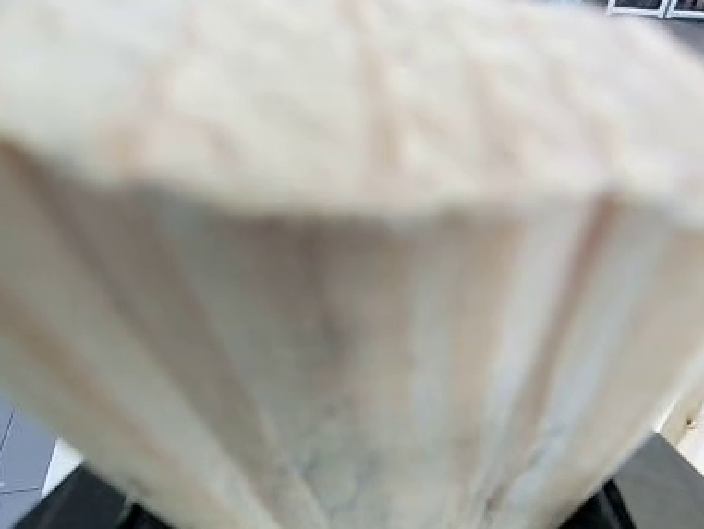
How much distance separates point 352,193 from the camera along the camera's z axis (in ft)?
0.120

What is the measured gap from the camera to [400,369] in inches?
1.73

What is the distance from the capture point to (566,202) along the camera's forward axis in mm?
38

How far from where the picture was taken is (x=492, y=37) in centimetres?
4.9

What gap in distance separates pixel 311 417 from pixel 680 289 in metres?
0.031

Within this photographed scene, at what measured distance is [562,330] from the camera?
1.71 inches

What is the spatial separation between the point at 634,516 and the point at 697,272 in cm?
3.0

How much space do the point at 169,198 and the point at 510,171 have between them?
0.022 meters

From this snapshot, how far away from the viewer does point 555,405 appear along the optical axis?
49 millimetres

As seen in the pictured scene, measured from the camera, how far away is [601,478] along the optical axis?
2.32 inches

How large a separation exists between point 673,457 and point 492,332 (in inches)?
1.49

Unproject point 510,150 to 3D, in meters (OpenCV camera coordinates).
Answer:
(0.011, -0.008, 0.040)

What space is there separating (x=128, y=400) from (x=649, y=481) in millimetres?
54

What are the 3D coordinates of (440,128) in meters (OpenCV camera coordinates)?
(0.006, -0.010, 0.042)

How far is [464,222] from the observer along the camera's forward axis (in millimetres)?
37

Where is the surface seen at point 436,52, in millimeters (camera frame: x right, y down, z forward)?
(7, -17, 47)

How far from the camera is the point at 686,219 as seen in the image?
0.038m
